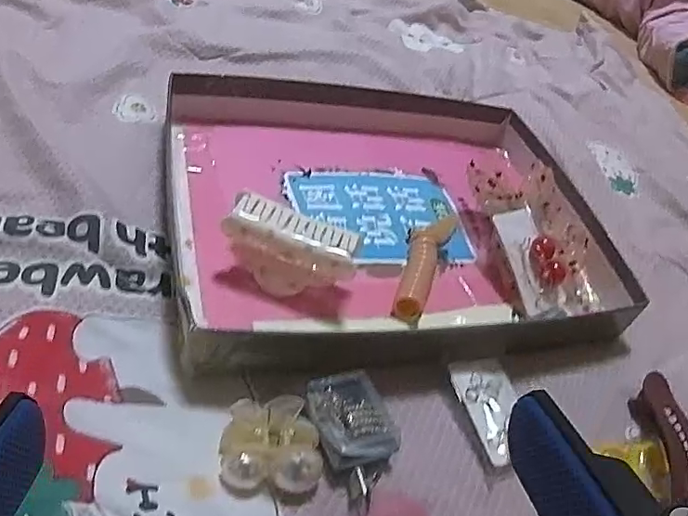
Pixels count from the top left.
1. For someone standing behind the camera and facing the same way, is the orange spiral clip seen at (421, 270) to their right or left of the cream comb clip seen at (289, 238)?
Right.
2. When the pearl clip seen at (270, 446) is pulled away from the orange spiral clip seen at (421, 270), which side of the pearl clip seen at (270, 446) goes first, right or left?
Left.
